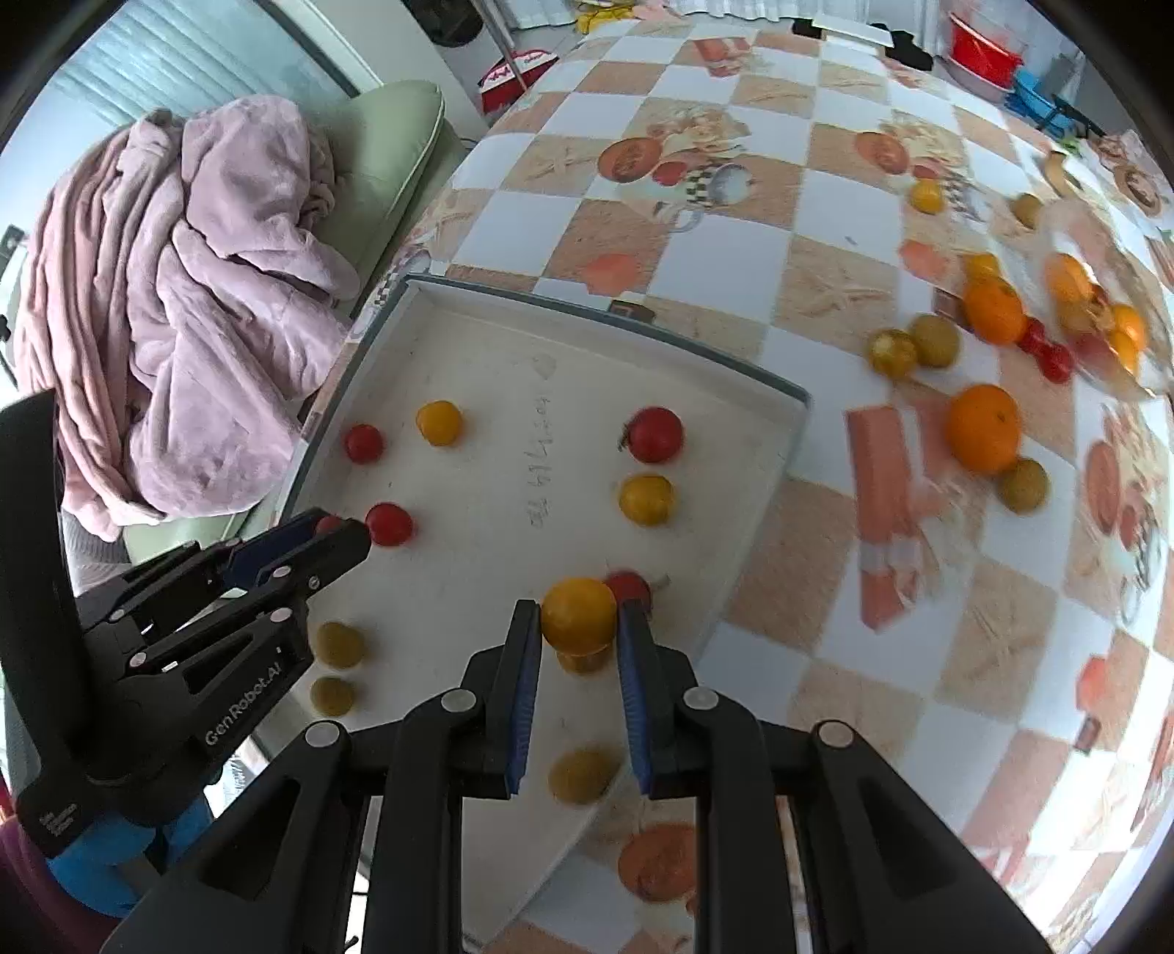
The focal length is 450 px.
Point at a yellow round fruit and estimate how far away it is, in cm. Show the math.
Pixel: (577, 607)
Opposite edges: (578, 577), (578, 656)
Span in the image = 656 - 577 = 79 px
Physical span ≈ 2.1 cm
Depth = focal length * physical span / span in the image = 450 * 2.1 / 79 = 12.0 cm
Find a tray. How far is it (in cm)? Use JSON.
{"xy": [548, 379], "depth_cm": 20.6}
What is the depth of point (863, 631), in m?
0.150
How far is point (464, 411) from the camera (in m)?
0.217
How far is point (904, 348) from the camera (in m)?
0.146
